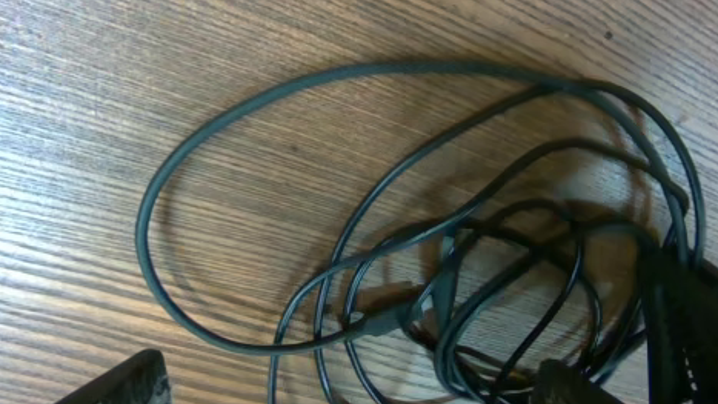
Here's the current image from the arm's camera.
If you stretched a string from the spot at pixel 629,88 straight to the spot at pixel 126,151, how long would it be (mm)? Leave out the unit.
180

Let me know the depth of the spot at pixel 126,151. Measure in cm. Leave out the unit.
16.3

